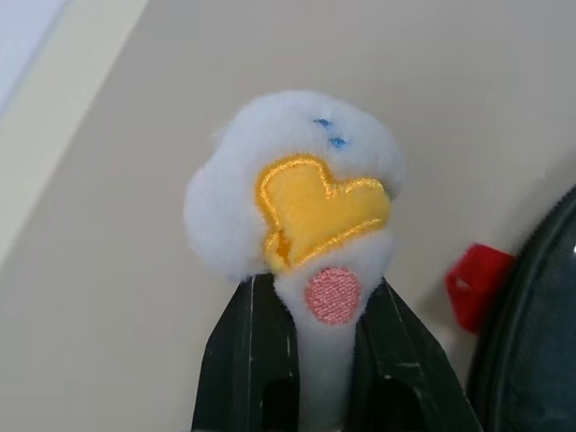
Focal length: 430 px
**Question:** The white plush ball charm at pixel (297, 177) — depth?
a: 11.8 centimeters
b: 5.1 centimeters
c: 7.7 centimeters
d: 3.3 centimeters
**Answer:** c

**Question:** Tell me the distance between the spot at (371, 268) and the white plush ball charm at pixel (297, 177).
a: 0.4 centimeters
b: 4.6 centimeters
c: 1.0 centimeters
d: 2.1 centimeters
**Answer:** d

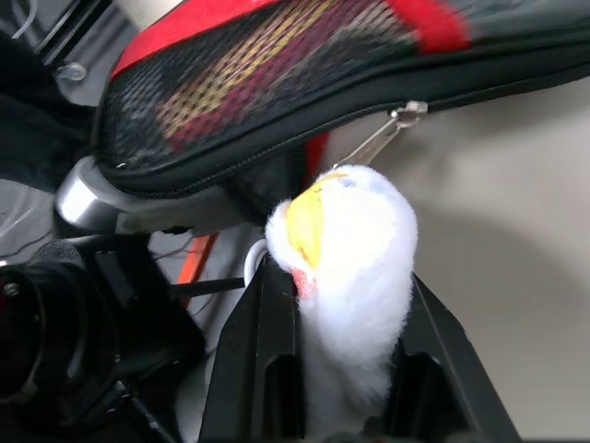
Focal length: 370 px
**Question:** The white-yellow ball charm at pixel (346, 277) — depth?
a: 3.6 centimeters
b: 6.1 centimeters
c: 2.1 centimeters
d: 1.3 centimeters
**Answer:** b

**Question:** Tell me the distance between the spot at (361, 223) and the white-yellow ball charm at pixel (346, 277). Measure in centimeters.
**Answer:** 1.0 centimeters

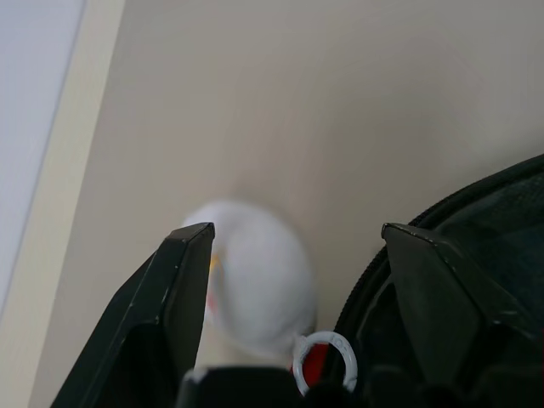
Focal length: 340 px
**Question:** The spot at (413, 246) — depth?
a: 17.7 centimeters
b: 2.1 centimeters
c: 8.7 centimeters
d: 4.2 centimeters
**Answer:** c

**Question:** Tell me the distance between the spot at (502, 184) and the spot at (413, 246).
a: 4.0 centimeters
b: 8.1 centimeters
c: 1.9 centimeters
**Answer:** a

